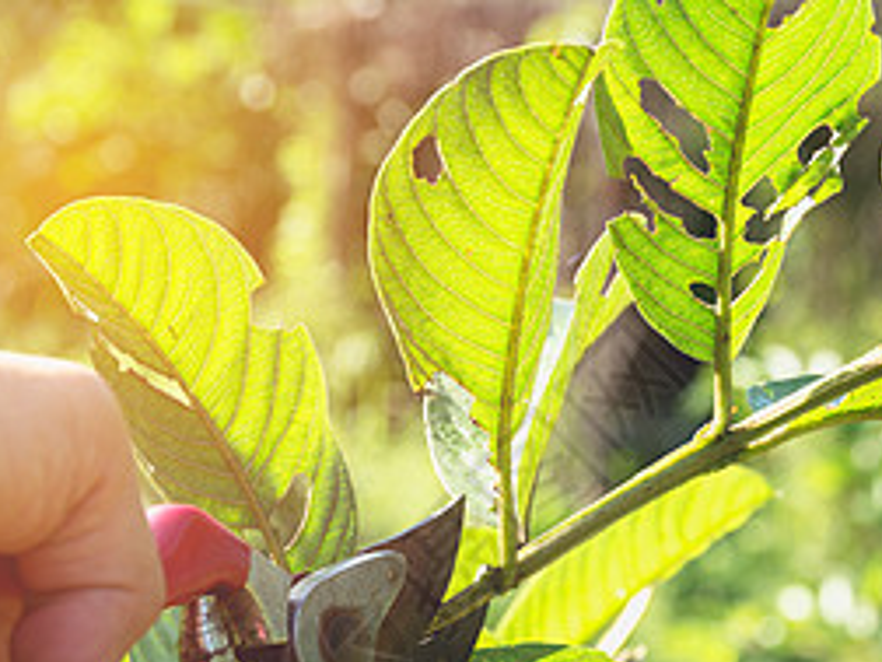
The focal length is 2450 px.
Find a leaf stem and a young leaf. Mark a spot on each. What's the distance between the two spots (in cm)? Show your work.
Leaf stem: pixel (719, 450), depth ≈ 64.8 cm
Young leaf: pixel (481, 229), depth ≈ 62.1 cm
Difference in the image plane ≈ 8.4 cm
Depth difference = 64.8 − 62.1 = 2.7 cm
Straight-line distance = √(difference in the image plane² + depth difference²) = √(8.4² + 2.7²) = 8.8 cm
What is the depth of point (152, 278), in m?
0.652
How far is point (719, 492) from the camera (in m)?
0.835
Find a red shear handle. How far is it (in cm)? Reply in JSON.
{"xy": [169, 527], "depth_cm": 63.5}
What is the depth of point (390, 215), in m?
0.629
